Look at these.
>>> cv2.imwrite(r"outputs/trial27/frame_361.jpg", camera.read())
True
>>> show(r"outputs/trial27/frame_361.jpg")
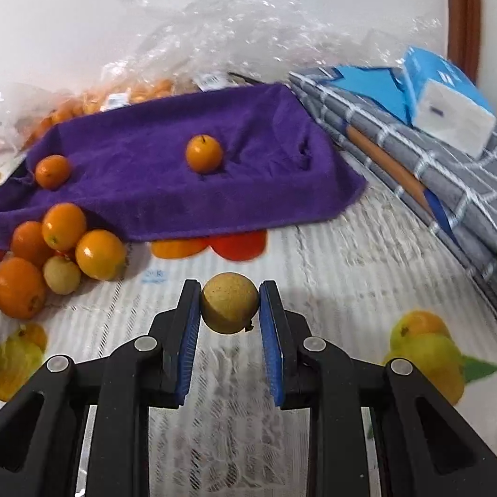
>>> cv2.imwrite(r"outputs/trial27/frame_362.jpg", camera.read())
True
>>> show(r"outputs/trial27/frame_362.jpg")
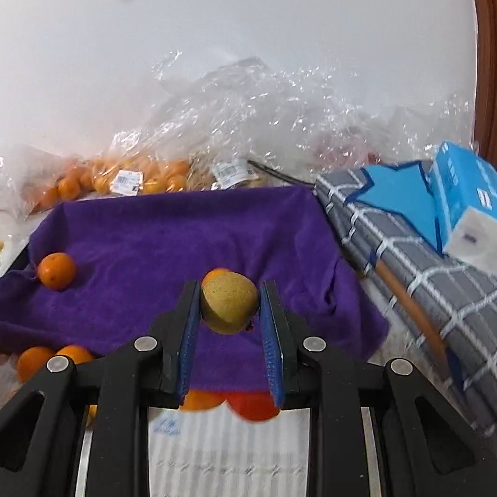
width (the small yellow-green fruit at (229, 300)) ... 23 millimeters
